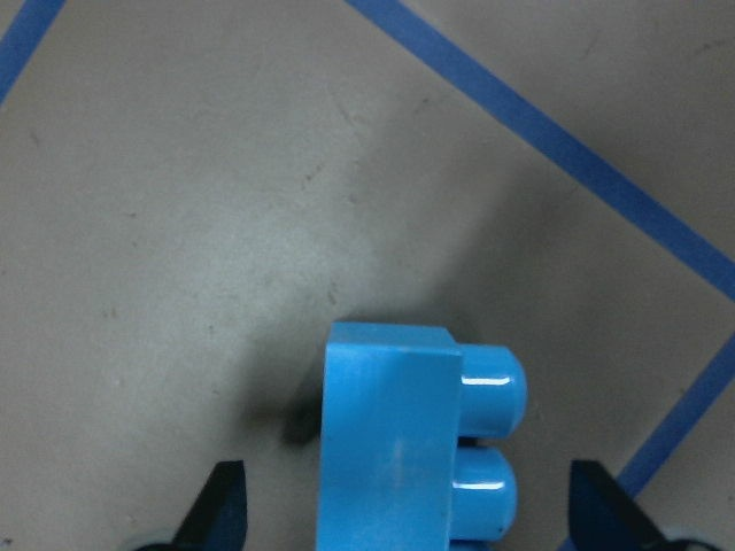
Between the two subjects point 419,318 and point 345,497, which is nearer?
point 345,497

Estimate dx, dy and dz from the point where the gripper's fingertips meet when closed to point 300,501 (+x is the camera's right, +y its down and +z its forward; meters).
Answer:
(-0.036, 0.017, 0.016)

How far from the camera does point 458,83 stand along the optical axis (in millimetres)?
161

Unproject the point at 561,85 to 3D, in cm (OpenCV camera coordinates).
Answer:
(5.7, -5.8, 16.1)

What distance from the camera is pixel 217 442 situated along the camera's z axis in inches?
6.85

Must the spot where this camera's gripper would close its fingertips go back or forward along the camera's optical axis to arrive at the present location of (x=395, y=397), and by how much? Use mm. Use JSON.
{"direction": "back", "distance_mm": 19}

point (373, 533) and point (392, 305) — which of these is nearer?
point (373, 533)

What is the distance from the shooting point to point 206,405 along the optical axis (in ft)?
0.566

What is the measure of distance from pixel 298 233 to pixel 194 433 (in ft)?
0.243

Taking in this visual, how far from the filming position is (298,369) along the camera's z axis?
17.1 cm

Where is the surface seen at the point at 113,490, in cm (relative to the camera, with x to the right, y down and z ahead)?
(-8.6, 7.2, 17.6)

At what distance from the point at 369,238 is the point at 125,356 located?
0.087 metres

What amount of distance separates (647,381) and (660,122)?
8.3 cm

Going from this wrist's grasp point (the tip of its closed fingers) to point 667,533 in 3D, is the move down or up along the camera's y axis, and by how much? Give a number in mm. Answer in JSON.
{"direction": "down", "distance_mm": 30}

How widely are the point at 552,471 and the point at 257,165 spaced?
0.453 feet

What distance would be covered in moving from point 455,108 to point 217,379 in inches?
4.47

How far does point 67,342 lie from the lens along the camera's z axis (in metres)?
0.170

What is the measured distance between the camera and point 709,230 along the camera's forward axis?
0.167 metres

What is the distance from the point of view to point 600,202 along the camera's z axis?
16.6 centimetres

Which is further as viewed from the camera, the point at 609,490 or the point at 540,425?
the point at 540,425

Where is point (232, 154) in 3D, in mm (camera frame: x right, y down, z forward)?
(-43, -37, 163)

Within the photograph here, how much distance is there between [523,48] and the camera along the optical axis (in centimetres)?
16.0

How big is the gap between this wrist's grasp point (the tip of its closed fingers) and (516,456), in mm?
39

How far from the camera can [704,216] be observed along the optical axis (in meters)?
0.167

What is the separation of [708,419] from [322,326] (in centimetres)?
13.1
